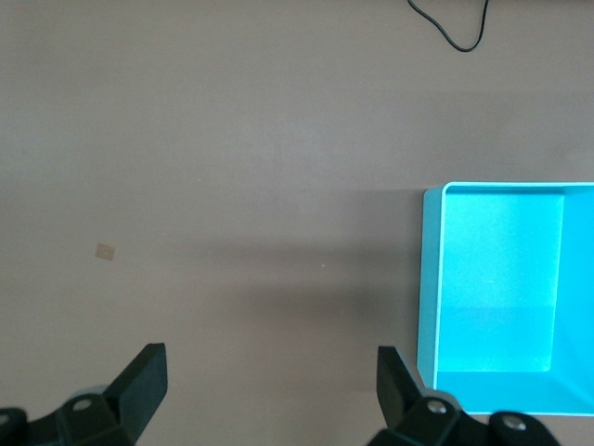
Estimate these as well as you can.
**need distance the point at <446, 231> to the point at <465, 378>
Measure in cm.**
About 24 cm, straight-line.

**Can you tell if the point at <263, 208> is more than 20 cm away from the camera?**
Yes.

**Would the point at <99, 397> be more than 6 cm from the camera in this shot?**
Yes.

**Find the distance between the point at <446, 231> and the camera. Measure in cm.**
About 57 cm.

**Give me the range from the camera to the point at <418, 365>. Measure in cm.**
Around 59 cm.

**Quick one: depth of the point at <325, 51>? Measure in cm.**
Somewhere near 55 cm.

